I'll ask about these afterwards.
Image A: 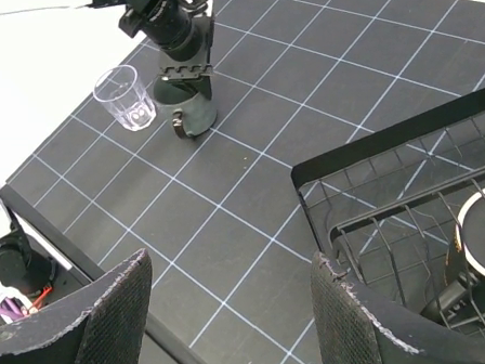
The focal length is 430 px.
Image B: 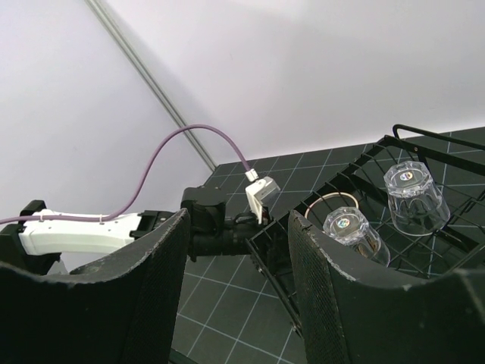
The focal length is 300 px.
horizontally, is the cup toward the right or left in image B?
Right.
